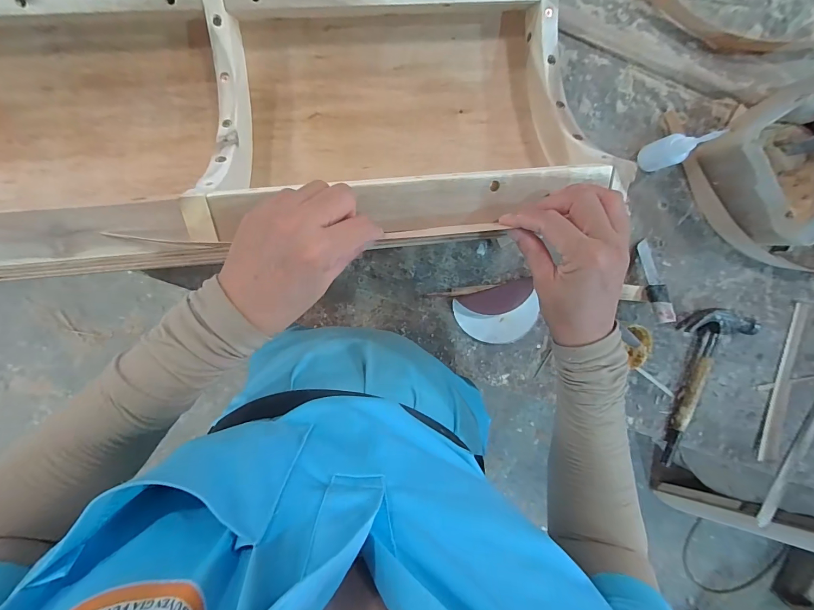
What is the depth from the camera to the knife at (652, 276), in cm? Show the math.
Opposite edges: (638, 242), (668, 324)
Real span across the view ≈ 11.4 cm
Apparent span = √((668 − 638)² + (324 − 242)²) = 87 px
Focal length ≈ 360 px
Distance from the camera = focal length × real span / apparent span = 360 × 11.4 / 87 = 47.2 cm
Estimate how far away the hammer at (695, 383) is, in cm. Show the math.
Opposite edges: (755, 319), (661, 462)
Real span across the view ≈ 24.2 cm
Apparent span = √((755 − 661)² + (462 − 319)²) = 171 px
Distance from the camera = focal length × real span / apparent span = 360 × 24.2 / 171 = 50.9 cm
